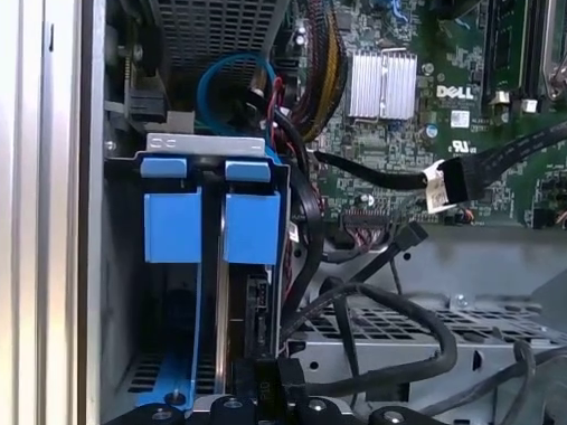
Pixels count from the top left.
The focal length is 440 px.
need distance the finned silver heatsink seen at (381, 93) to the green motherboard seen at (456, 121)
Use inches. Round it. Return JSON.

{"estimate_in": 2}

